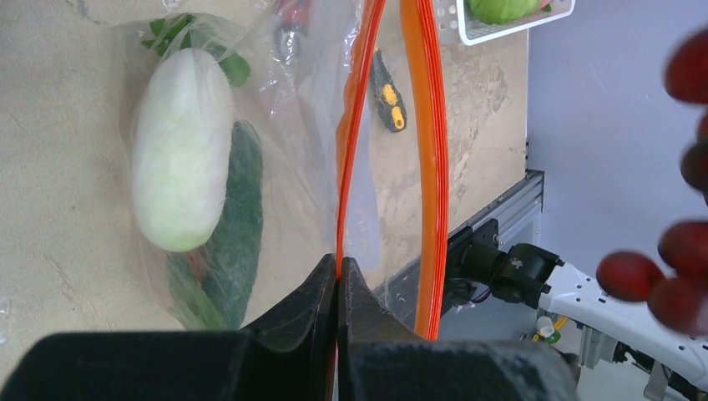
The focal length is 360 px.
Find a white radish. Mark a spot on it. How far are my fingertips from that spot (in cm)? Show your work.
Where the fingertips would meet: pixel (340, 261), depth ≈ 14.8 cm
White radish: pixel (185, 114), depth ≈ 21.6 cm
Forward = object depth − fingertip depth = 21.6 − 14.8 = 6.8 cm
Right of the fingertips ≈ -9.7 cm
Down from the fingertips ≈ -7.7 cm
Straight-line distance = √(forward² + right² + down²) = √(6.8² + (-9.7)² + (-7.7)²) = 14.1 cm
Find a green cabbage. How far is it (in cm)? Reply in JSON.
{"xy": [503, 16], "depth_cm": 45.9}
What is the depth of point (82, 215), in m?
0.266
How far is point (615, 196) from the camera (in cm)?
68.2
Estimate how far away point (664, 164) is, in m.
0.604
